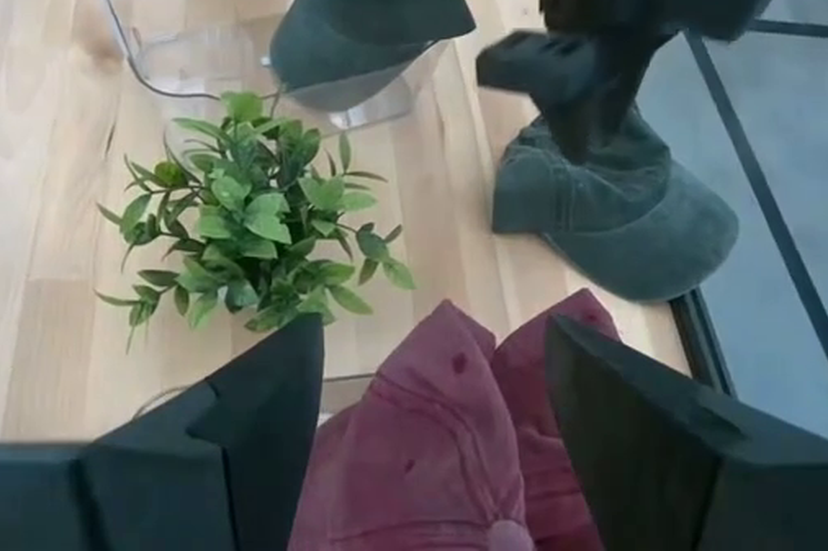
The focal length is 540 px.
Q1. If some code reports x(the plant) > x(the maroon hat located at column 429, row 453) for this photo, which way across the image, left or right, does its x-axis run?
A) right
B) left
A1. B

Q2. If the goal is to get the stitched brim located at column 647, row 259 nearer the photo's vertical midline, should I tap its left or right side?
A) right
B) left
A2. A

Q3. For someone standing across from the camera and looking straight back at it, is the plant to the right or left of the stitched brim?
A) right
B) left
A3. A

Q4. On which side of the grey hat located at column 622, row 210, left or right as the camera sees it, should a brace go so it doesn't tip when the gripper pushes it sideways?
A) left
B) right
A4. B

Q5. If a horizontal line swept up the image from its bottom edge, which would it touch first, the plant or the maroon hat located at column 429, row 453?
A) the plant
B) the maroon hat
A5. B

Q6. If you stood behind the camera looking the way it points, which hand would be on the side of the grey hat located at column 622, row 210: right or left?
A) right
B) left
A6. A

